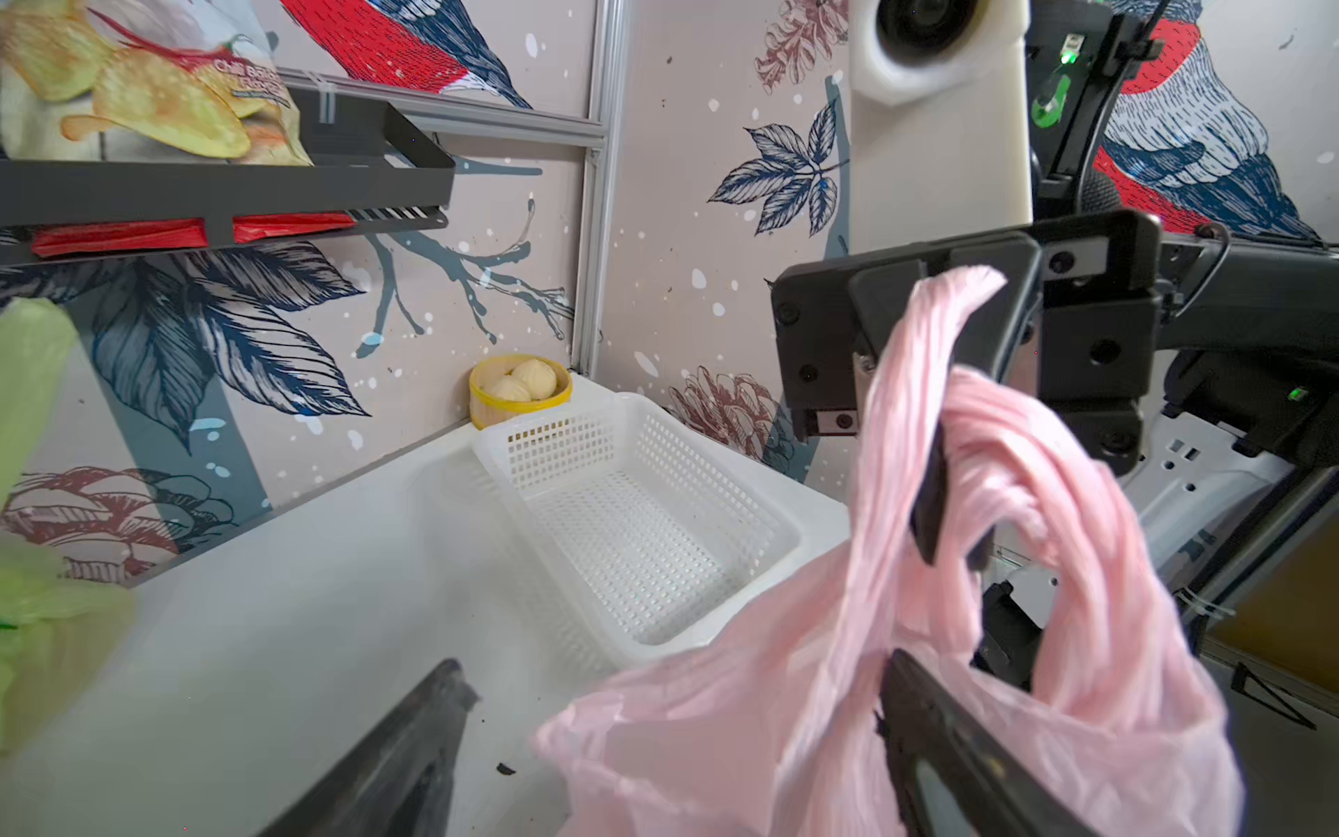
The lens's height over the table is 44.7 centimetres.
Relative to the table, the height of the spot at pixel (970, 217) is 43.9 centimetres.
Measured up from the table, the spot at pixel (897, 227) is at 43.2 centimetres.
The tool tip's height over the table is 35.7 centimetres.
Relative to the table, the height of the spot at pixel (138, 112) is 39.5 centimetres.
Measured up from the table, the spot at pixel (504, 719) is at 0.0 centimetres.
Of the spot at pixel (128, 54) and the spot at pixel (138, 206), the spot at pixel (138, 206) is lower.
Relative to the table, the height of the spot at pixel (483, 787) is 0.0 centimetres.
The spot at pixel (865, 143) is 45.1 centimetres above the table.
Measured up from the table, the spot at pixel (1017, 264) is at 43.3 centimetres.
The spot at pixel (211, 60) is 42.6 centimetres above the table.
